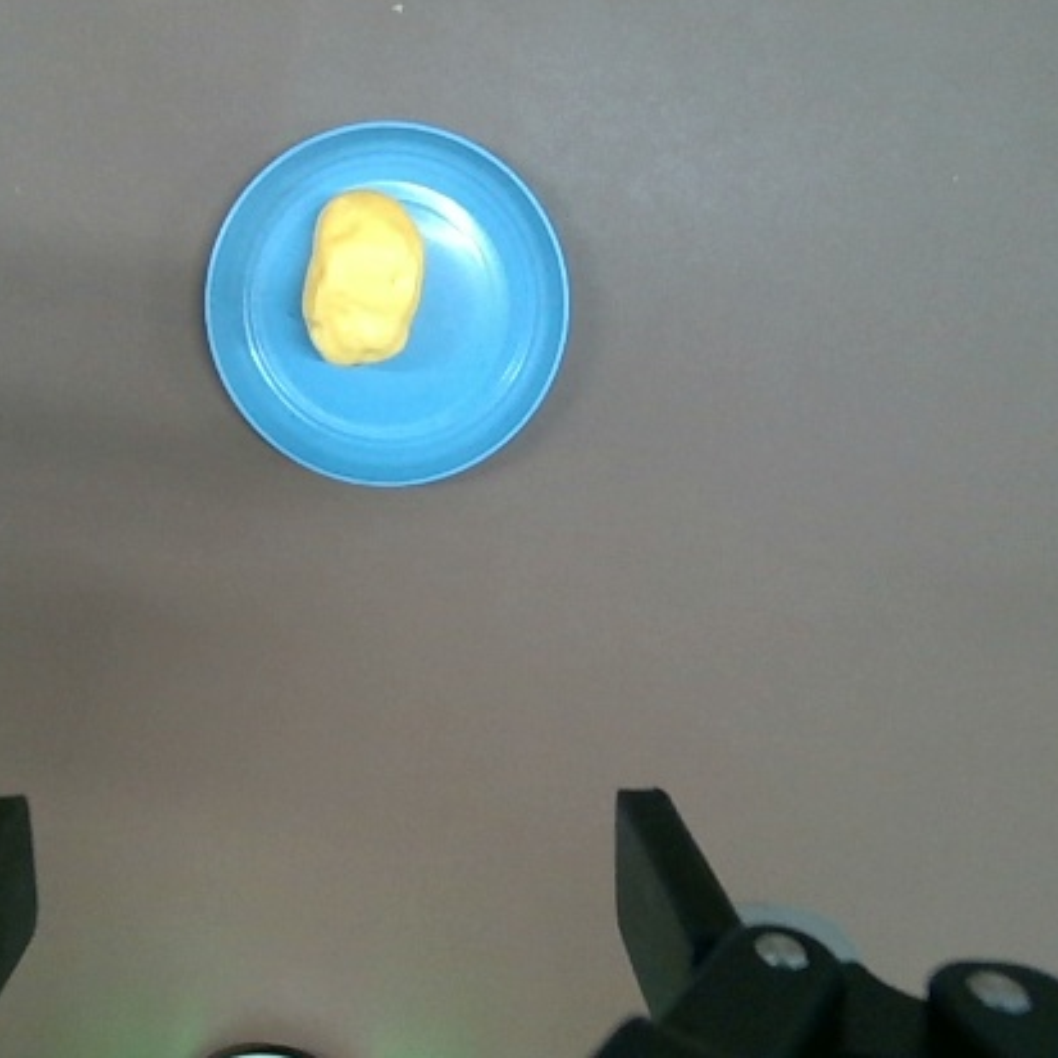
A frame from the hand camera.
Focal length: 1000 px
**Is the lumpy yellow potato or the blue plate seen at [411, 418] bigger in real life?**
The blue plate.

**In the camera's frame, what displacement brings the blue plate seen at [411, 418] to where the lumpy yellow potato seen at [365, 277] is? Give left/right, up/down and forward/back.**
25 mm to the left, 71 mm up and 59 mm back.

